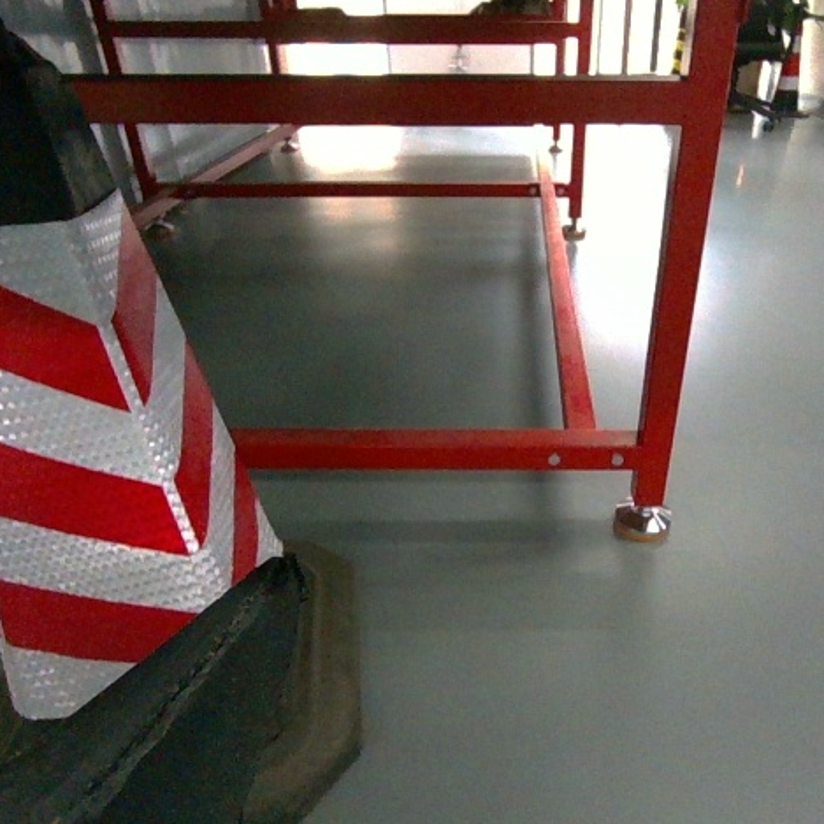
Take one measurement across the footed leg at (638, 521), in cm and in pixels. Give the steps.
Actual size: about 7.7 cm
Edge pixels: (613, 518), (670, 527)
Size in pixels = sqrt((670 - 613)^2 + (527 - 518)^2) = 58 px
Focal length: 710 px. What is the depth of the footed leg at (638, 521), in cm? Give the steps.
Distance from the camera = focal length * actual size / size in pixels = 710 * 7.7 / 58 = 94.3 cm
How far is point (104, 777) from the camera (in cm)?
6.0
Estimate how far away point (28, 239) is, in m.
0.46
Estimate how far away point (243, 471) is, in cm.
71.5
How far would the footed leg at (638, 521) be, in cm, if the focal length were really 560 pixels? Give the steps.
Distance from the camera = focal length * actual size / size in pixels = 560 * 7.7 / 58 = 74.3 cm
